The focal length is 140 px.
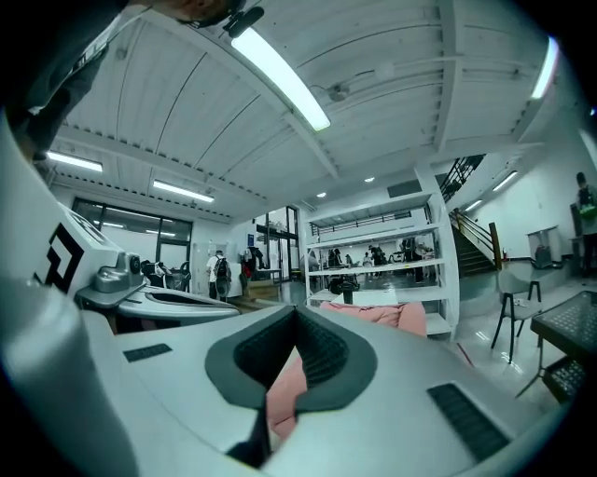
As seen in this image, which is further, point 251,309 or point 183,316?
point 251,309

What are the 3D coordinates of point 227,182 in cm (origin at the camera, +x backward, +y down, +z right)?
(-276.5, -117.4, -150.1)

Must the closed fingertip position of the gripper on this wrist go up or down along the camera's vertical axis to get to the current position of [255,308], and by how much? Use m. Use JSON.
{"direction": "down", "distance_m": 1.701}

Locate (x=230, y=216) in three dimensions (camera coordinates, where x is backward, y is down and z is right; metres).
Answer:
(-4.776, -0.714, -2.359)

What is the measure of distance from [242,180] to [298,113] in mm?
1857

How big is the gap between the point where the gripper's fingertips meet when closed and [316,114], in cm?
164.8

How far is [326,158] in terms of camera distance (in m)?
2.05

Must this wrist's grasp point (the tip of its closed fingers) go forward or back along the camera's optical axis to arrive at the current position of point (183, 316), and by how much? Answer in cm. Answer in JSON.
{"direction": "back", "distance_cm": 1.9}

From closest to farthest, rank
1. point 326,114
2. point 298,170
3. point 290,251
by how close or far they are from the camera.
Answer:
1. point 326,114
2. point 298,170
3. point 290,251

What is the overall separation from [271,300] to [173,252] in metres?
3.25

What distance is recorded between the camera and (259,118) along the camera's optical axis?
147.2cm

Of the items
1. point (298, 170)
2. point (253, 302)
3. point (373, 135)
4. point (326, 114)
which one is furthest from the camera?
point (253, 302)

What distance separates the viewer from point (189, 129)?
1.38 meters

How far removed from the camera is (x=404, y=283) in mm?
3411

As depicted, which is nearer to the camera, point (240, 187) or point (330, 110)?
point (330, 110)

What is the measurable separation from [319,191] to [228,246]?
11.564ft

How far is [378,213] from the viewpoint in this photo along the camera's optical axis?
2.13 m

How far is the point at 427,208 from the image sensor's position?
1.71m

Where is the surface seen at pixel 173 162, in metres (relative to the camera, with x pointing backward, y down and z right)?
(-1.849, -1.300, -2.154)

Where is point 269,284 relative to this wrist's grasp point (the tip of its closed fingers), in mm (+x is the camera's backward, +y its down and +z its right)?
(-3832, 1341, -796)

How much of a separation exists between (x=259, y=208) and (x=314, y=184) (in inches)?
70.83

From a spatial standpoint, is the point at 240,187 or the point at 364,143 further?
the point at 240,187

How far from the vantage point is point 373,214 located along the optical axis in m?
2.17

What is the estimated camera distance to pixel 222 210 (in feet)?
13.73

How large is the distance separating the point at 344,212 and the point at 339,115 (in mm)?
1346

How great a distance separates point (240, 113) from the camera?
1348 millimetres

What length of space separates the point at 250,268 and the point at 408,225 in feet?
23.04
